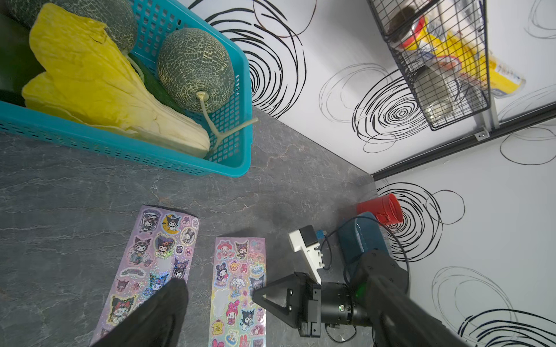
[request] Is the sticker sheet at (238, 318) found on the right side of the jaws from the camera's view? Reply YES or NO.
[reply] NO
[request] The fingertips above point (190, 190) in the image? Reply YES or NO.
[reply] NO
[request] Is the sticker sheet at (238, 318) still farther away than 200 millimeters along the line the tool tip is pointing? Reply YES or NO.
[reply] NO
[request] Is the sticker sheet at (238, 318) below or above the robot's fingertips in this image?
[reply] below
